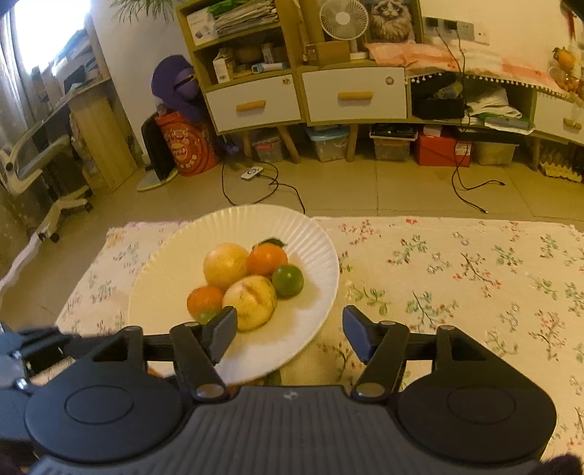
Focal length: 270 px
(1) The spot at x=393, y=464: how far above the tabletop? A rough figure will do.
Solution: 16 centimeters.
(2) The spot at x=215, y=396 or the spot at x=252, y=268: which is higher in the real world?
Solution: The spot at x=215, y=396.
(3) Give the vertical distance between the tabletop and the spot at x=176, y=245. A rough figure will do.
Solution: 3 centimeters.
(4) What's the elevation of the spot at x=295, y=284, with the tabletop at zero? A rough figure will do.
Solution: 3 centimeters.
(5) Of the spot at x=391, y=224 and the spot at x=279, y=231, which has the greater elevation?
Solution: The spot at x=279, y=231.
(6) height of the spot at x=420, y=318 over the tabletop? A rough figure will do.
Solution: 0 centimeters.
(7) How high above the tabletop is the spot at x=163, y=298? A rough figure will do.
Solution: 2 centimeters.
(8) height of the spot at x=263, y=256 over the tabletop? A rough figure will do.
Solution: 4 centimeters.
